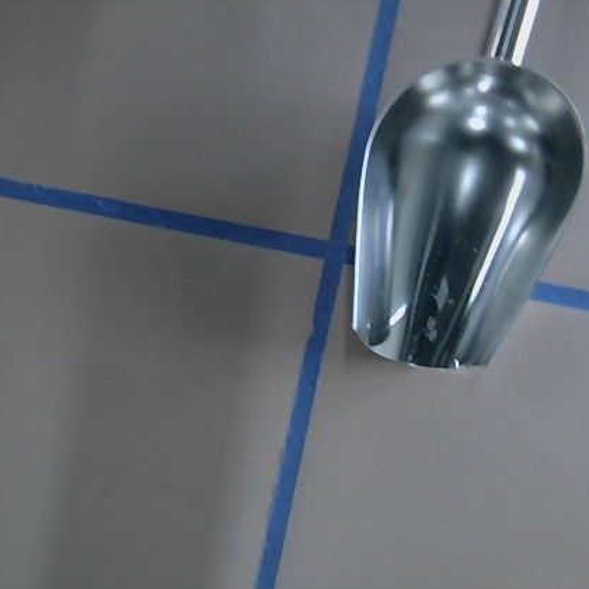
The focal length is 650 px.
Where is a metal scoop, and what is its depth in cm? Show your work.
Pixel: (474, 156)
Endpoints: (377, 122), (573, 201)
Size in pixels = √((573 − 377)² + (201 − 122)²) = 211 px
Physical size ≈ 9.5 cm
Distance = focal length × physical size / size in pixels = 650 × 9.5 / 211 = 29.3 cm
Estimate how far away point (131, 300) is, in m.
0.342
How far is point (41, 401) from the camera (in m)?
0.345
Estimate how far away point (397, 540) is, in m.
0.337
